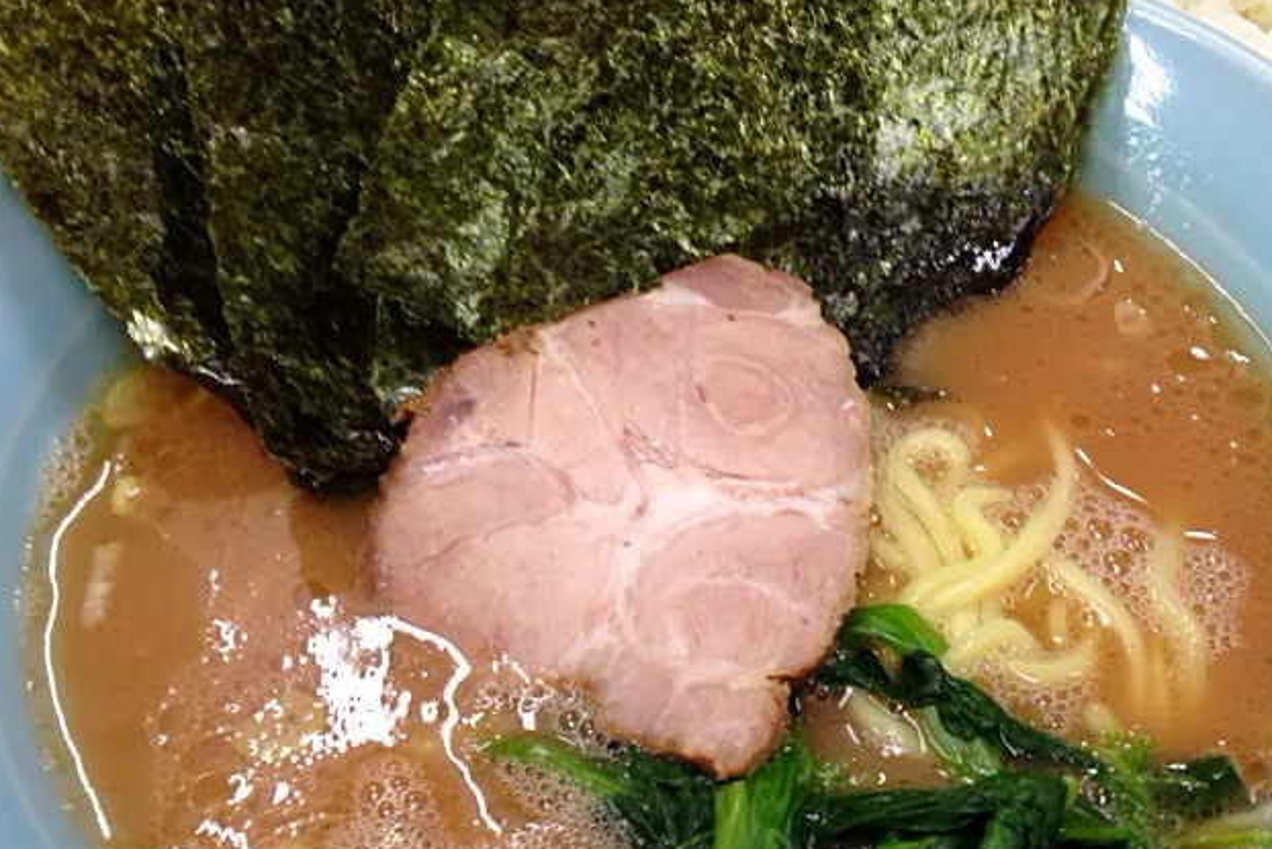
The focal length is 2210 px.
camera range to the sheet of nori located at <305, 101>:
29.5cm
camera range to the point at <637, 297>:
30.3cm
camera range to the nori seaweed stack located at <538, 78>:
30.1cm
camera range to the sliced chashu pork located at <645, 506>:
29.3cm
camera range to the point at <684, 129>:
30.6cm
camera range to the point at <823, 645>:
28.3cm
